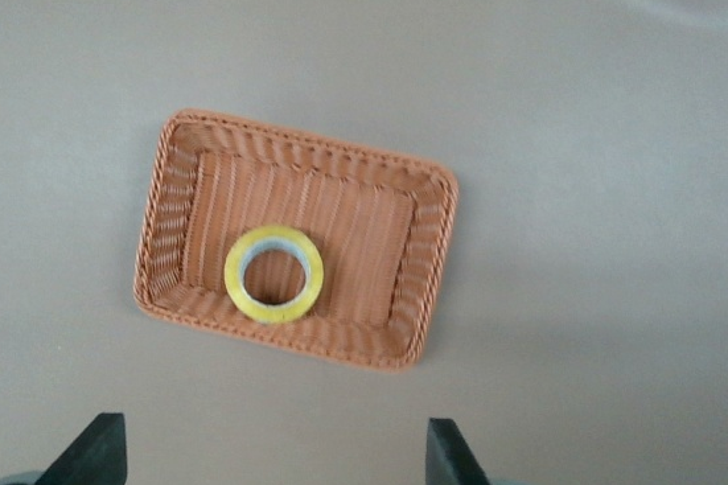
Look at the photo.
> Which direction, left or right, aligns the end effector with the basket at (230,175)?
left
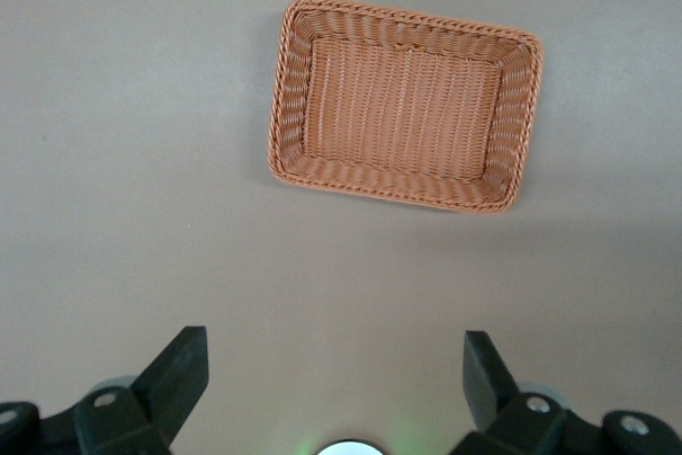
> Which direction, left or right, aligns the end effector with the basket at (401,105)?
right
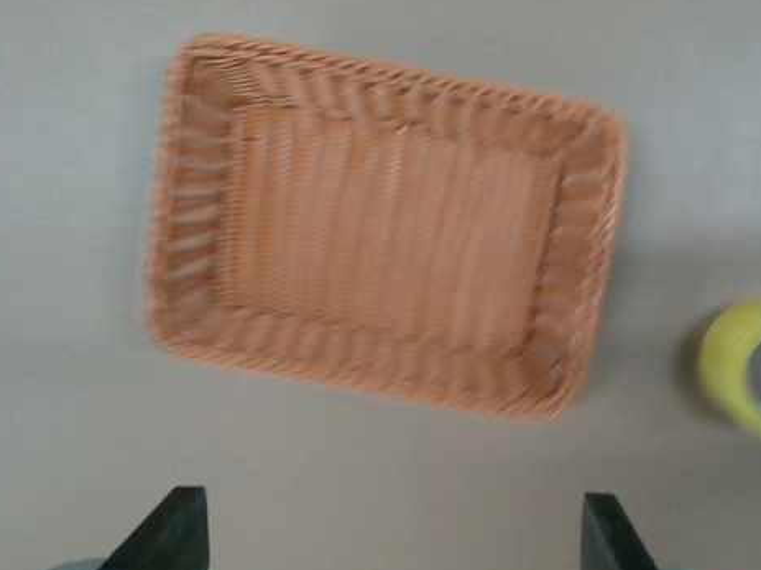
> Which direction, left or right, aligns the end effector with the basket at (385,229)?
left
